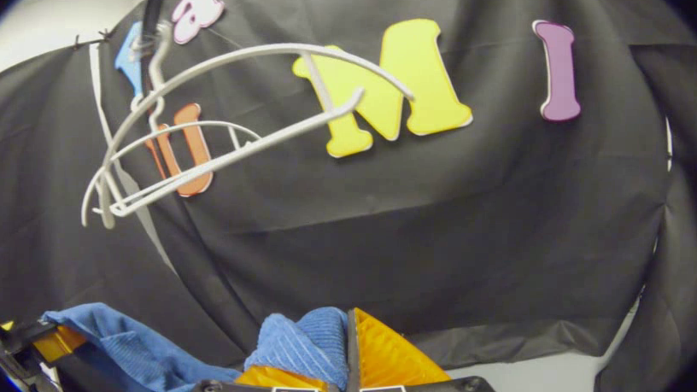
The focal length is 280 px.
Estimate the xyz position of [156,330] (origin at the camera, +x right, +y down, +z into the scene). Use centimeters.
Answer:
(-74.8, 58.8, 74.5)

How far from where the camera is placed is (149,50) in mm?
180

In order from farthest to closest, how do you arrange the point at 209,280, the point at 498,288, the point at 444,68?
the point at 209,280
the point at 498,288
the point at 444,68

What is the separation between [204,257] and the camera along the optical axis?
890 millimetres

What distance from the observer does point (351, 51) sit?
0.536 meters

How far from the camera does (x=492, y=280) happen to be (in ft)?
2.268

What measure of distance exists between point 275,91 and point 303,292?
0.678 m

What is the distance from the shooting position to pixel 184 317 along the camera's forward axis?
84.4 centimetres

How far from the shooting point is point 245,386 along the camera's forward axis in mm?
59

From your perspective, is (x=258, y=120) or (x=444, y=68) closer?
(x=444, y=68)

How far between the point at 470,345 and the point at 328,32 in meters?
1.254

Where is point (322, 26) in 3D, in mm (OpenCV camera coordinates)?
(-58, -459, 529)

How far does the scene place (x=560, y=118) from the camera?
0.460 meters

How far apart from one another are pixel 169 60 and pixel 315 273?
0.913 m

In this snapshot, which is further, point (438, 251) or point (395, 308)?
point (395, 308)

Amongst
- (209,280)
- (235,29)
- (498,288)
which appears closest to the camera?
(235,29)

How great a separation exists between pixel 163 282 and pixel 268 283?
43.9cm

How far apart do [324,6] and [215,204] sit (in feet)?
2.349

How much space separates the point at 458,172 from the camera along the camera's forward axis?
0.577 meters

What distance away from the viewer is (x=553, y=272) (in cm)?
63.6

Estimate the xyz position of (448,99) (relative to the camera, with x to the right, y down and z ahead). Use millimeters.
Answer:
(210, -231, 516)

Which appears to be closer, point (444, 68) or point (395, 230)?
point (444, 68)

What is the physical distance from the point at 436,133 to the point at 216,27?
27.20 inches
